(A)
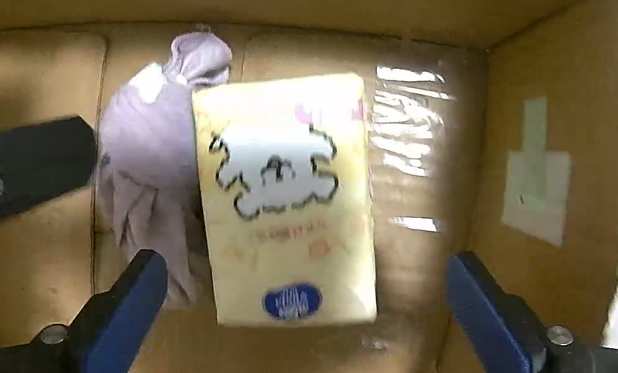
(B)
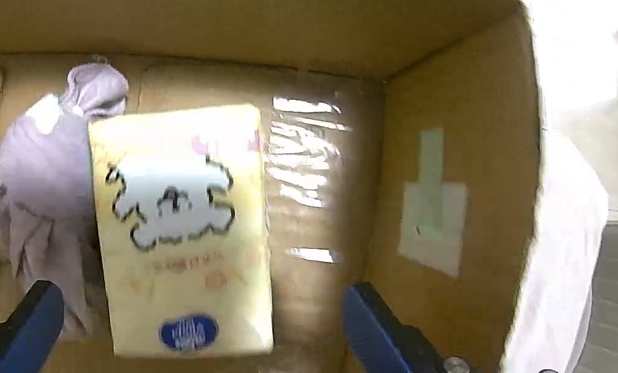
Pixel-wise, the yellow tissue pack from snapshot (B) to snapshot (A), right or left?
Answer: Right
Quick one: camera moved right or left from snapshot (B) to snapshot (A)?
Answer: Left
